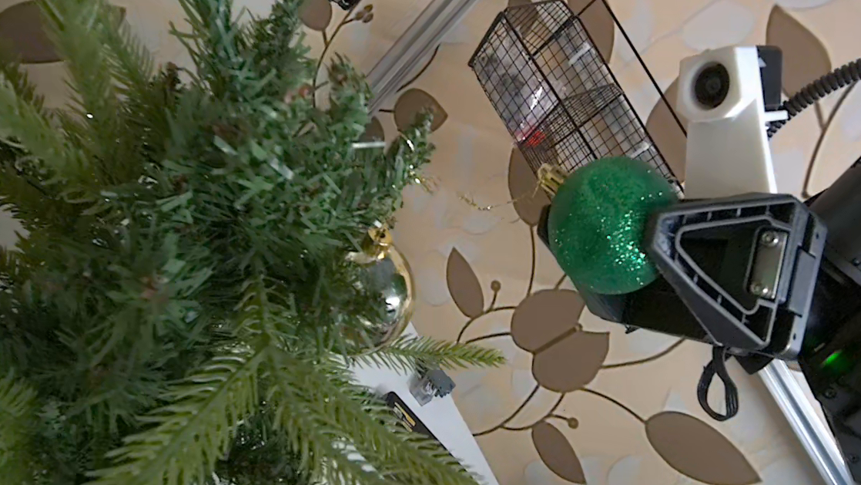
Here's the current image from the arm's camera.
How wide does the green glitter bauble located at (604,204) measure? about 4.3 centimetres
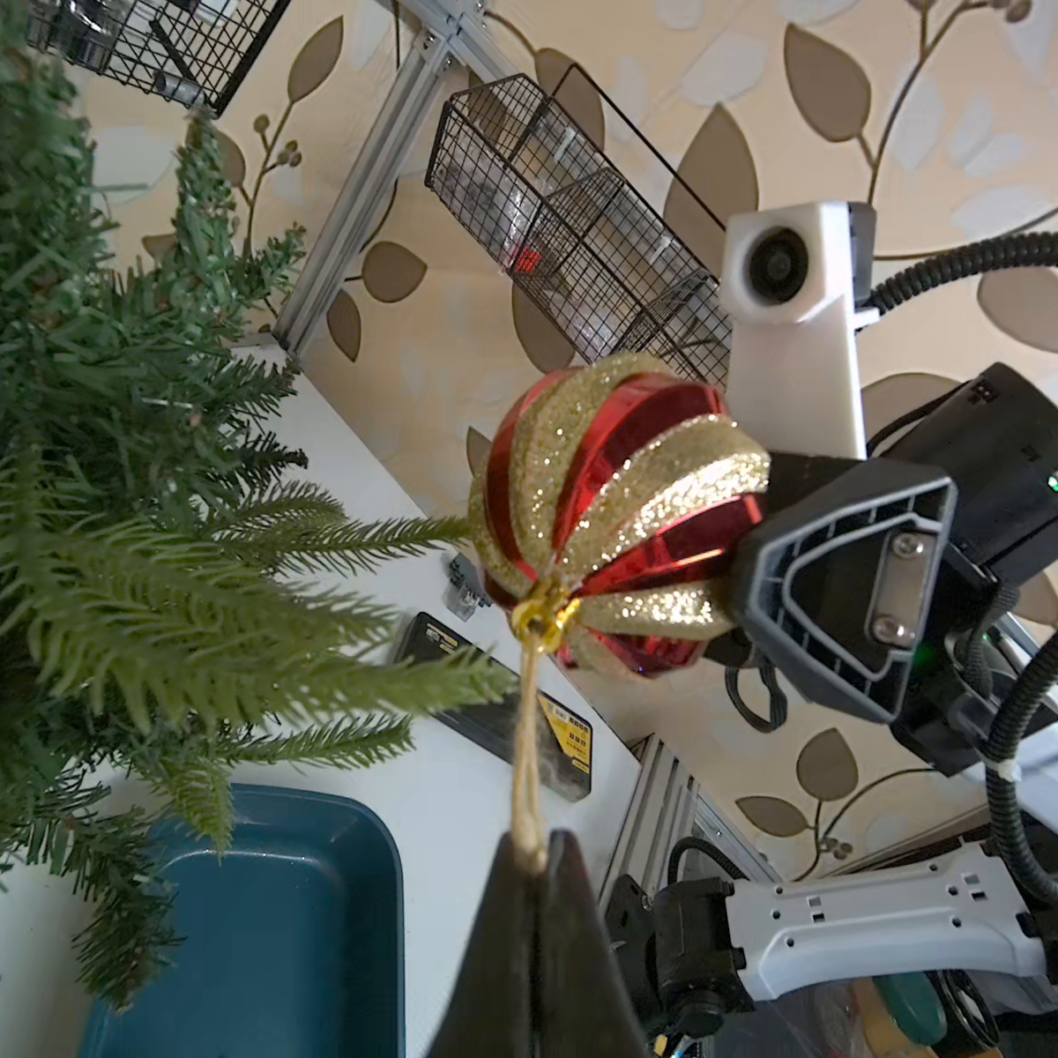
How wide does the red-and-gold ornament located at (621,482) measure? about 6.6 centimetres
